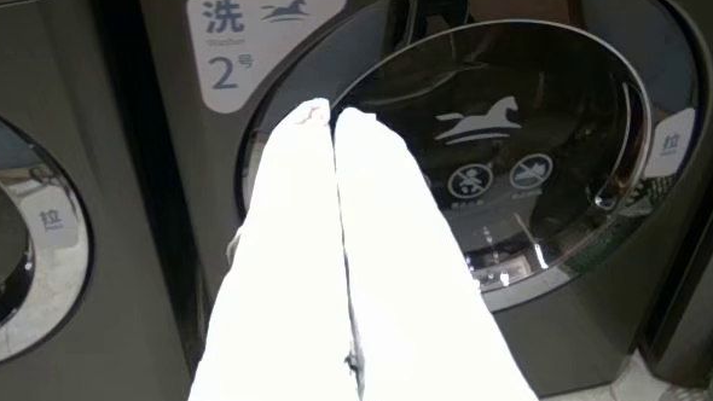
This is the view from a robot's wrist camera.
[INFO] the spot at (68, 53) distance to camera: 779 millimeters
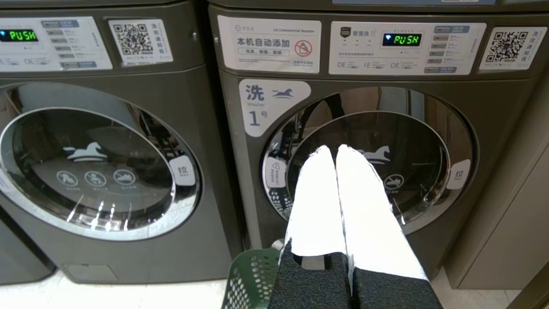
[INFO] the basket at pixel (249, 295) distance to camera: 1196 millimeters
